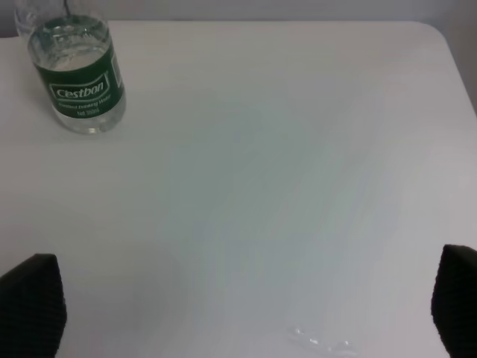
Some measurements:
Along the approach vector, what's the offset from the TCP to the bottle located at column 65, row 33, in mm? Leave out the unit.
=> 233
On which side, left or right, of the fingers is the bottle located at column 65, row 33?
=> left
